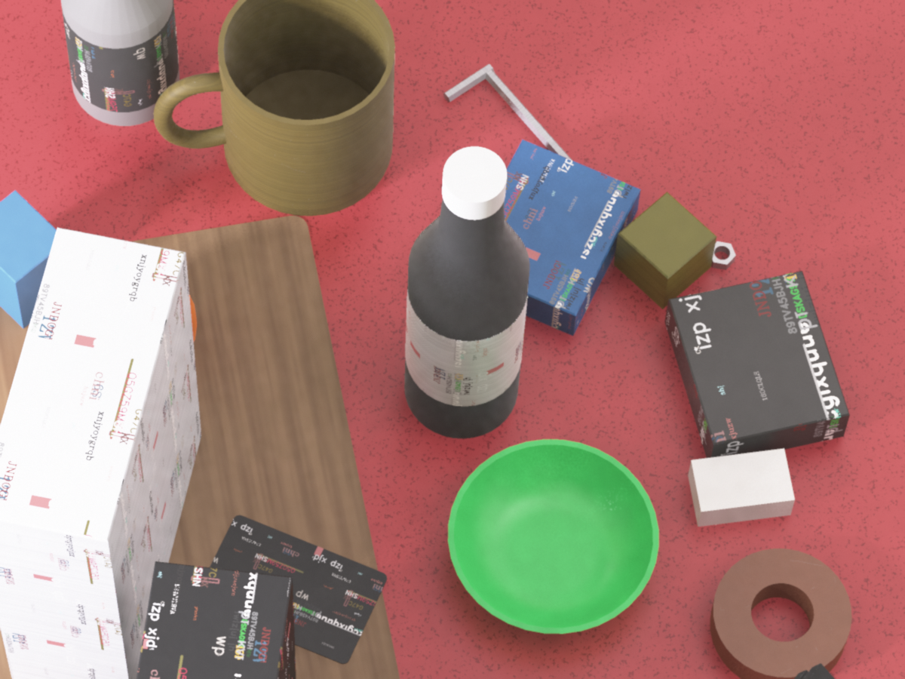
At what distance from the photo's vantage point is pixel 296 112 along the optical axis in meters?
1.985

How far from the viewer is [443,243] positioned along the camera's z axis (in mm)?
1755

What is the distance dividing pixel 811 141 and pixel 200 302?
0.345 meters

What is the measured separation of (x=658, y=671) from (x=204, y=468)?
258 mm

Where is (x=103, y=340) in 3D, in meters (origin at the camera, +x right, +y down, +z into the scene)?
(-0.162, 0.001, 1.694)

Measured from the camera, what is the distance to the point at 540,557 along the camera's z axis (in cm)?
187.2

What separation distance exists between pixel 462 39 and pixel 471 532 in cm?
30.2

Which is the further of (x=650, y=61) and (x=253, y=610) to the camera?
(x=650, y=61)

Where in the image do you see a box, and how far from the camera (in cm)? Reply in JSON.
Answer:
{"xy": [756, 367], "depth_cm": 189.7}

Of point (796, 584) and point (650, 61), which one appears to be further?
point (650, 61)

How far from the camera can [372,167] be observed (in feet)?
6.386

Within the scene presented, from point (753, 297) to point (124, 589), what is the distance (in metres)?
0.390

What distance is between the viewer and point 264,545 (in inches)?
73.75

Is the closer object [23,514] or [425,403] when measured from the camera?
[23,514]

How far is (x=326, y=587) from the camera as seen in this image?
1.864 metres

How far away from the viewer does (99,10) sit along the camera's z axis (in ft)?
6.203

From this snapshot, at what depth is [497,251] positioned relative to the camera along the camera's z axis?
1.757m

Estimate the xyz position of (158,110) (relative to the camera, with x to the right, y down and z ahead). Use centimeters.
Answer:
(-15.4, -12.0, 191.1)
